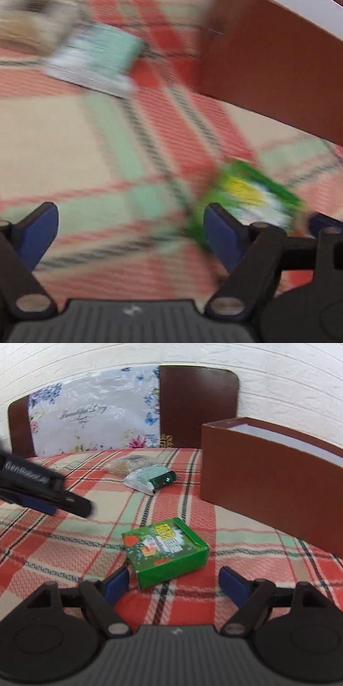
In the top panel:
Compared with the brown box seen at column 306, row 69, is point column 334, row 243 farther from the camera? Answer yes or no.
no
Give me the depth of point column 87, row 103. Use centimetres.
~22.3 centimetres
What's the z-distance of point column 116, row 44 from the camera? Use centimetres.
~23.3 centimetres
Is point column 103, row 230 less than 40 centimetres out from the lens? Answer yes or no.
yes
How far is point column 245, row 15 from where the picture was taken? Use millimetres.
~207 millimetres
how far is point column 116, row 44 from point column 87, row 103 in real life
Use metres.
~0.052 metres
